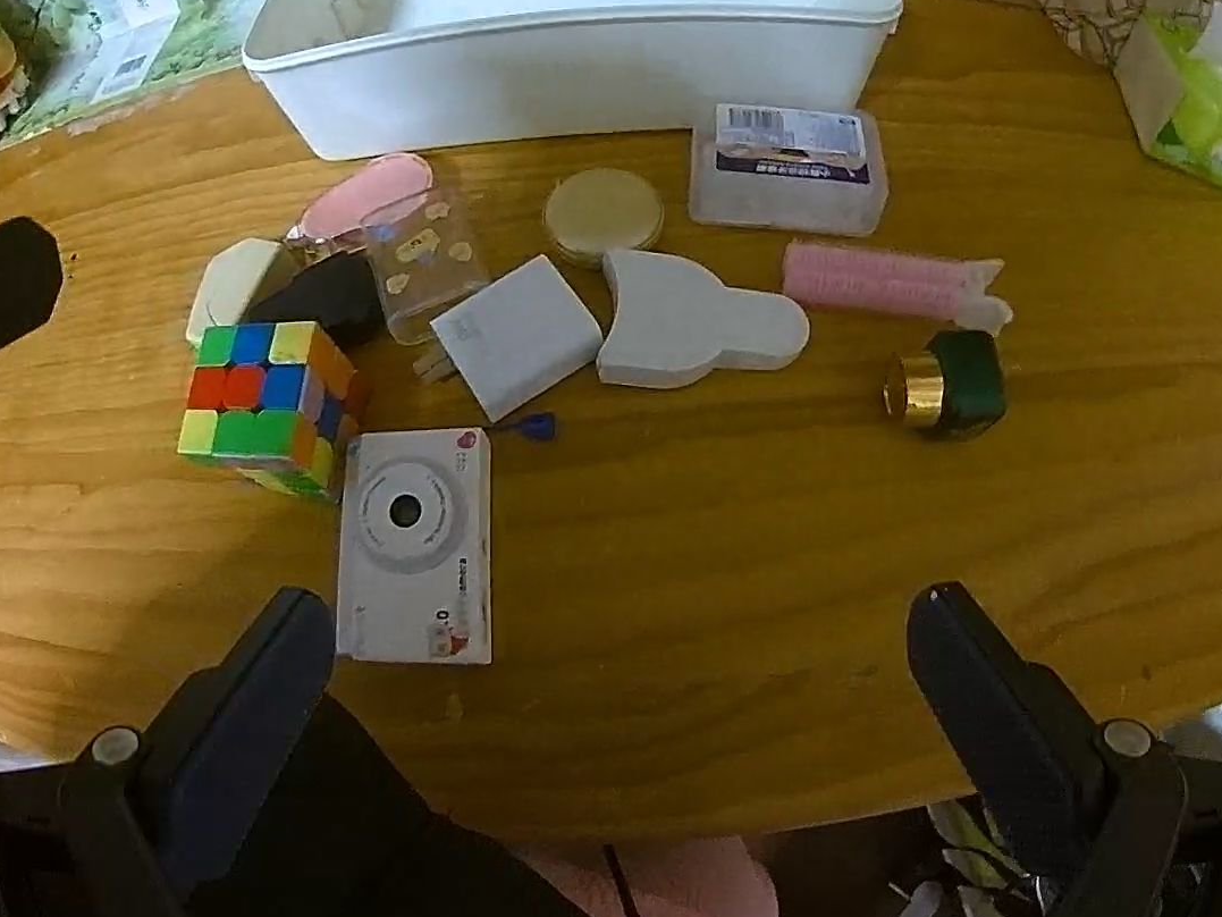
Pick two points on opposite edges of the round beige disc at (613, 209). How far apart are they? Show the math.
Physical size ≈ 5.3 cm
Edge pixels: (548, 233), (657, 193)
Apparent size = sqrt((657 - 548)^2 + (233 - 193)^2) = 116 px
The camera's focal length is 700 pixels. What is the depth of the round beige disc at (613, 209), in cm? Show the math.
Distance = focal length * physical size / apparent size = 700 * 5.3 / 116 = 32.0 cm
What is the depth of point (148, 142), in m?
0.38
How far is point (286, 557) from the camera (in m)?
0.27
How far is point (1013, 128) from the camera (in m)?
0.35
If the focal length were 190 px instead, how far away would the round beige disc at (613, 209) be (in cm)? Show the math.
Distance = focal length * physical size / apparent size = 190 * 5.3 / 116 = 8.7 cm
